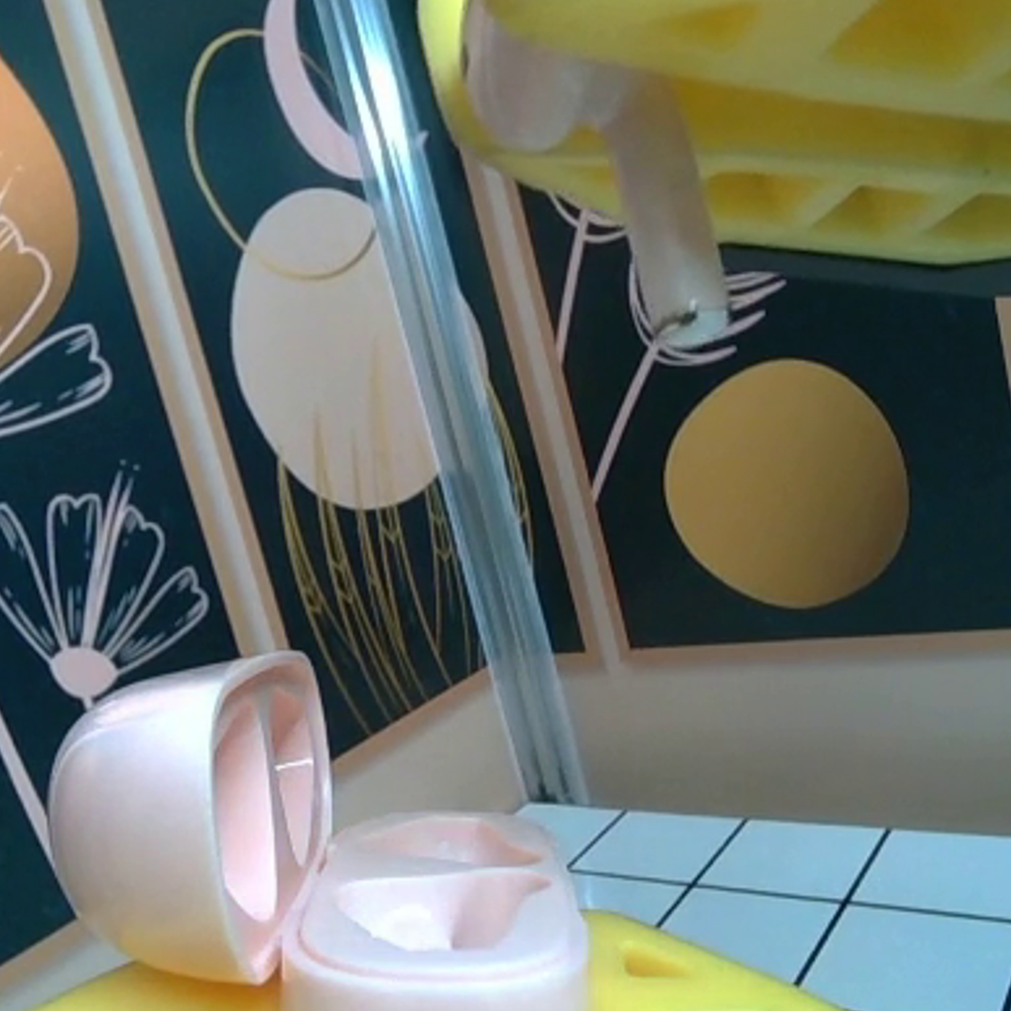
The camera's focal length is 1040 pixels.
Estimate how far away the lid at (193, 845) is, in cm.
7.2
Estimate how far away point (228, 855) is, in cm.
7.3
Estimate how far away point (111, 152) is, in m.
0.665
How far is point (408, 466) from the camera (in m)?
0.856
